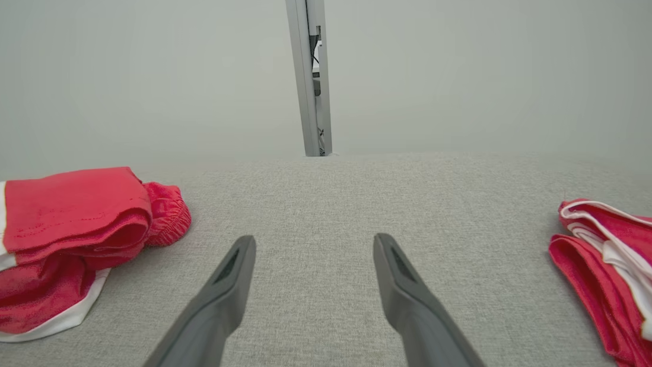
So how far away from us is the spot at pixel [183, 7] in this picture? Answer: 540 millimetres.
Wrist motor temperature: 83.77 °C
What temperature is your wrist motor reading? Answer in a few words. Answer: 83.77 °C
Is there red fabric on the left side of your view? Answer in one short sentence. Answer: Yes, there is red fabric on the left.
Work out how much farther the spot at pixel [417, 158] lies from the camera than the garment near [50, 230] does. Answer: 215 millimetres.
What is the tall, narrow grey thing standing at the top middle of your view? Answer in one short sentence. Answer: It looks like a metal post or frame piece.
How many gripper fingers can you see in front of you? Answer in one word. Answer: Two
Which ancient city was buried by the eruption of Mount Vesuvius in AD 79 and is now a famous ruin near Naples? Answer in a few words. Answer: Pompeii
